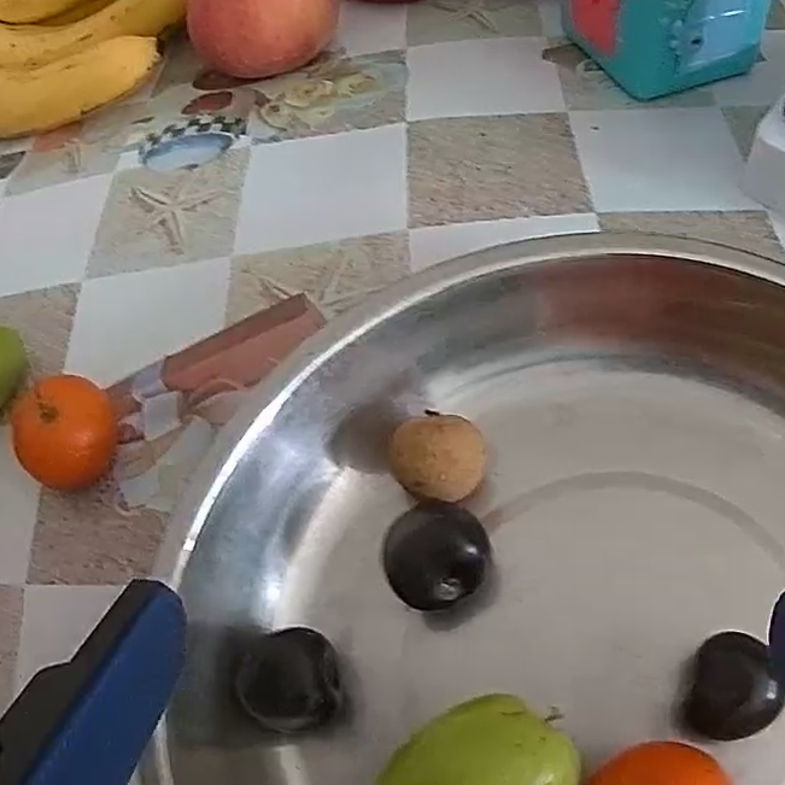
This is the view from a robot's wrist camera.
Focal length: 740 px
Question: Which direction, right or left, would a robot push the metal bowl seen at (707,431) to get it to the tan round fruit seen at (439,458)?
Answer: Left.

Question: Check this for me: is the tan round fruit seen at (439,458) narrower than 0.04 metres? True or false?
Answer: True.

